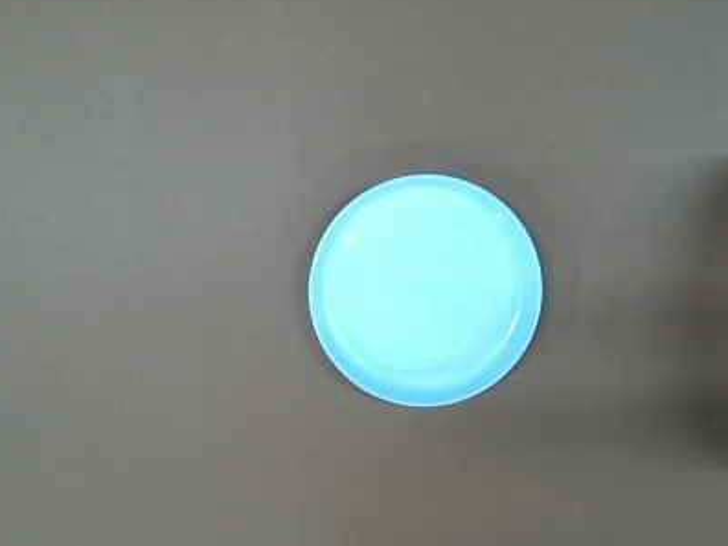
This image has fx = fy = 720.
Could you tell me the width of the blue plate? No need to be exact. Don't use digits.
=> nineteen centimetres
